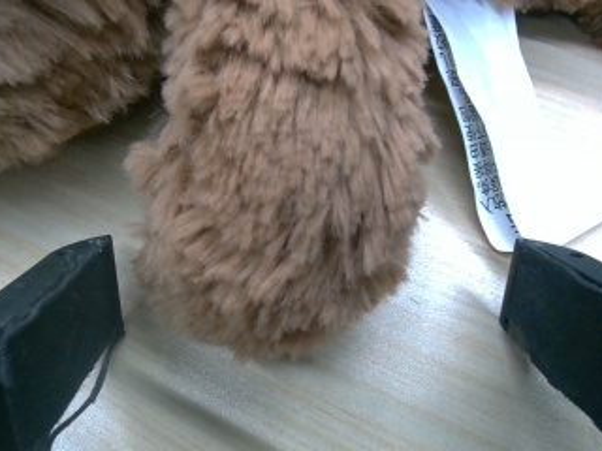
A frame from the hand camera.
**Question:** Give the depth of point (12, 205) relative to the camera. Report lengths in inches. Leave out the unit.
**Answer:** 4.8

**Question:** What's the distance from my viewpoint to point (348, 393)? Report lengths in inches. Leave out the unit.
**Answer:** 4.2

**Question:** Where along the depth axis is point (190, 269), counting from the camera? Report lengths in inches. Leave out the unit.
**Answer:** 3.1

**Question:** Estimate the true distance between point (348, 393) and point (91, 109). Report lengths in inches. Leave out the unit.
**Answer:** 3.9

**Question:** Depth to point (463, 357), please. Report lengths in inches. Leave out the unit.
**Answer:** 4.4

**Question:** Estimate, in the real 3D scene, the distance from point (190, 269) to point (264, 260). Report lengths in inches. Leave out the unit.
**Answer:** 0.6

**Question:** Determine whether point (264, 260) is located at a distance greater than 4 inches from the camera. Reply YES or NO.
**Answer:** NO.

